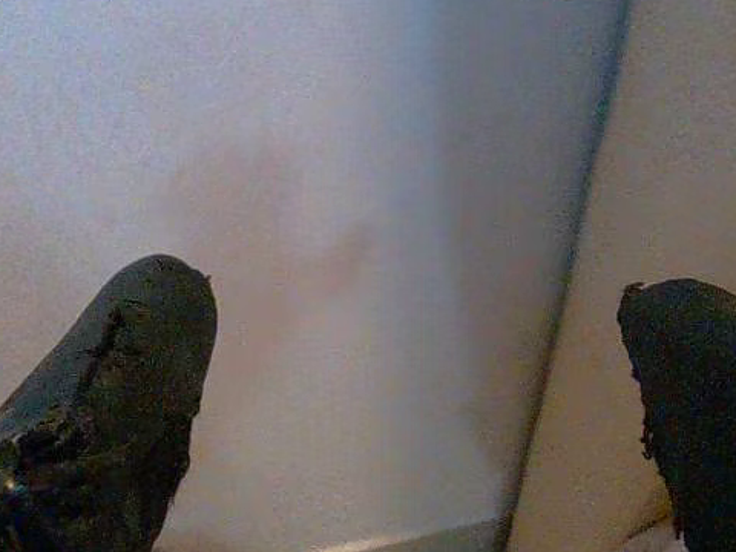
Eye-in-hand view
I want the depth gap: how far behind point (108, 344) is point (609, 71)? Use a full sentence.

With point (108, 344) set to zero depth, point (609, 71) sits at 26 cm.

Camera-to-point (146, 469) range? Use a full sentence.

The estimated depth of point (146, 469) from the camera is 7 cm.

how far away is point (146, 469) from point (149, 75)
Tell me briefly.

Straight-line distance, point (149, 75) to point (146, 469): 26 cm.

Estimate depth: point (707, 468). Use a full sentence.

In this image, the depth of point (707, 468) is roughly 8 cm.

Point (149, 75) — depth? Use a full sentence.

The range from the camera to point (149, 75) is 29 cm.

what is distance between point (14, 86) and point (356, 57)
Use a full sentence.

A string stretched from point (14, 86) to point (356, 57) would measure 16 cm.

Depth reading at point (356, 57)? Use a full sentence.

From the lens, point (356, 57) is about 31 cm away.

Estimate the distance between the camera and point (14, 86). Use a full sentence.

In camera coordinates, point (14, 86) has a depth of 29 cm.

